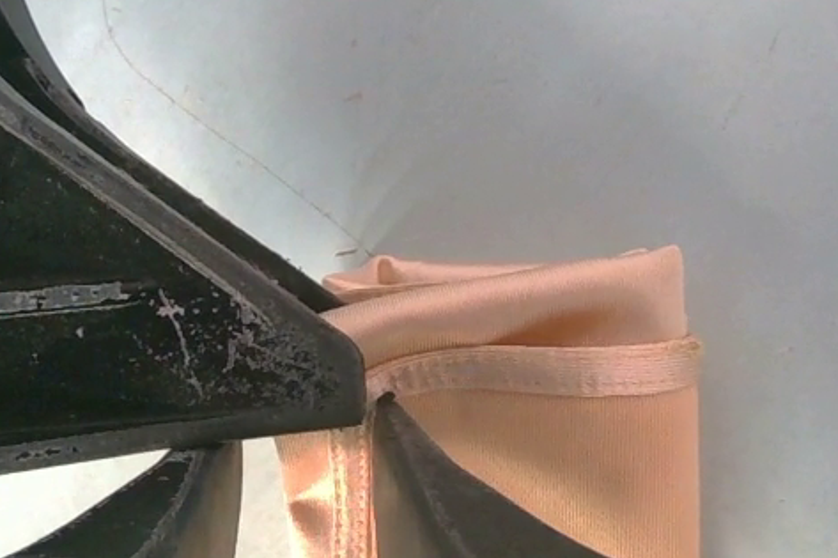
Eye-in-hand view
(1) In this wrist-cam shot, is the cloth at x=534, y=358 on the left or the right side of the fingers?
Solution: right
